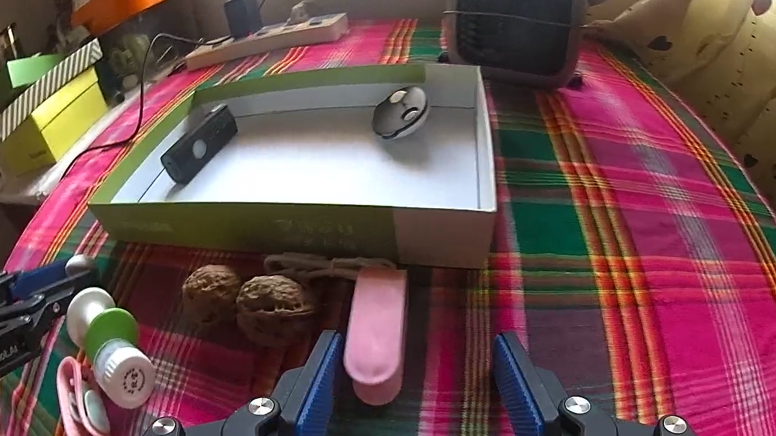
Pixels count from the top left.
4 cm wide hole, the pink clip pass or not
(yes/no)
Yes.
